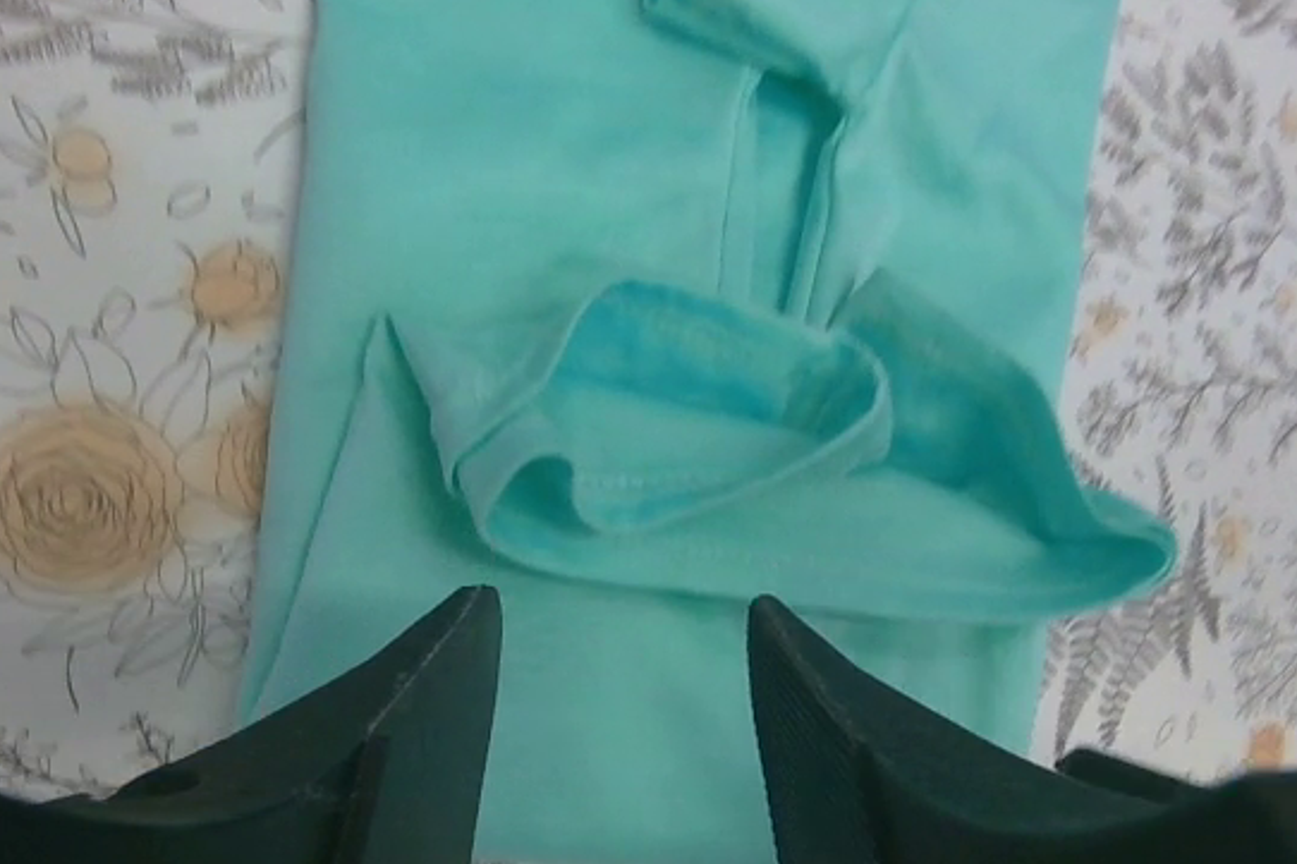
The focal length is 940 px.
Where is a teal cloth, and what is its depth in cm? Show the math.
Position in the image: (687, 257)
Edge pixels: (278, 396), (1046, 396)
Span in the image = 1046 - 278 = 768 px
Actual span ≈ 18.4 cm
Distance from the camera = focal length * actual span / span in the image = 940 * 18.4 / 768 = 22.5 cm
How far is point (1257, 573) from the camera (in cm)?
34.0
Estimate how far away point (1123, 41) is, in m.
0.32
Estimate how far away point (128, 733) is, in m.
0.19
